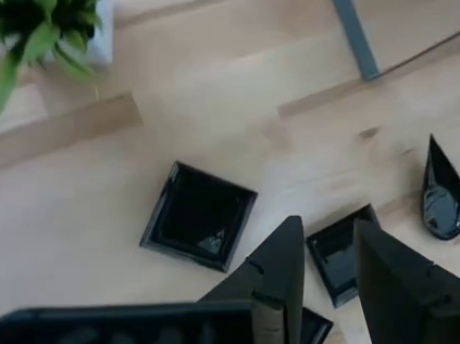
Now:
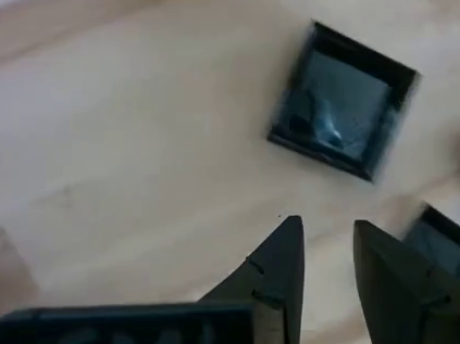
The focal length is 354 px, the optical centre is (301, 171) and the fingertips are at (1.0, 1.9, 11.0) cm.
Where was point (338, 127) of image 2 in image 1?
[200, 232]
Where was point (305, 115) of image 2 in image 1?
[172, 226]
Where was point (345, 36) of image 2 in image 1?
[199, 170]
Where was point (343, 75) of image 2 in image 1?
[201, 196]
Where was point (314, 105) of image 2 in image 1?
[180, 218]
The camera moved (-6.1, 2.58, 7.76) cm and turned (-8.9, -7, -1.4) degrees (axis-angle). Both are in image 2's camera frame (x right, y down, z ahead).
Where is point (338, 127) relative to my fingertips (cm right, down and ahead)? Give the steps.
Same point in image 1: (200, 232)
Lens distortion: small
With the camera's turn undone = (200, 232) rotated by (8.9, 7, 1.4) degrees = (246, 174)
Disparity in x = 246 - 338 = -92 px
Pixels from centre = 246 - 301 = -55 px
Depth = (focal length * move right - pixels from centre * move ahead) / disparity = (354 * (-6.1) - (-55) * 7.76) / (-92) = (-2159.4 - (-426.8)) / (-92) = -1732.6 / (-92) = 18.8 cm
Right of the camera = (x - centre x) * depth / focal length = (338 - 301) * 18.8 / 354 = 2.0 cm
Down from the camera = (y - centre y) * depth / focal length = (127 - 171) * 18.8 / 354 = -2.3 cm
Offset = (right, down, depth) - fingertips = (2.0, -2.3, 18.8) - (1.0, 1.9, 11.0) = (1.0, -4.2, 7.8) cm
Between the fingers? no
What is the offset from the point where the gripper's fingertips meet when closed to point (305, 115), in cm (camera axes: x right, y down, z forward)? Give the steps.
Same point in image 1: (172, 226)
Lens distortion: small
With the camera's turn undone = (172, 226) rotated by (8.9, 7, 1.4) degrees = (220, 167)
Disparity in x = 220 - 305 = -85 px
Pixels from centre = 220 - 301 = -81 px
Depth = (focal length * move right - pixels from centre * move ahead) / disparity = (354 * (-6.1) - (-81) * 7.76) / (-85) = (-2159.4 - (-628.56)) / (-85) = -1530.84 / (-85) = 18.0 cm
Right of the camera = (x - centre x) * depth / focal length = (305 - 301) * 18.0 / 354 = 0.2 cm
Down from the camera = (y - centre y) * depth / focal length = (115 - 171) * 18.0 / 354 = -2.8 cm
Offset = (right, down, depth) - fingertips = (0.2, -2.8, 18.0) - (1.0, 1.9, 11.0) = (-0.8, -4.7, 7.0) cm
Between the fingers? no
